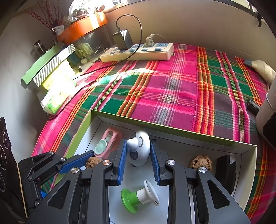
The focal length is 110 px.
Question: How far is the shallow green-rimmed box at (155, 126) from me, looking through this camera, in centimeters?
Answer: Its depth is about 11.6 centimeters.

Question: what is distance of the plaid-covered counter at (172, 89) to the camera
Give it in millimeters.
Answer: The camera is 179 millimeters from the plaid-covered counter at (172, 89).

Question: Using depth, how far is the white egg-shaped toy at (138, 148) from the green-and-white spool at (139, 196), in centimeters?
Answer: 5.3 centimeters

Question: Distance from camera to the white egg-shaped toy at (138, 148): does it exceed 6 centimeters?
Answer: yes

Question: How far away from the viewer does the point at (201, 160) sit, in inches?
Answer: I'd estimate 3.4 inches.

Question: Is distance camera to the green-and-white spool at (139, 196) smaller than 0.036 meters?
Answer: no

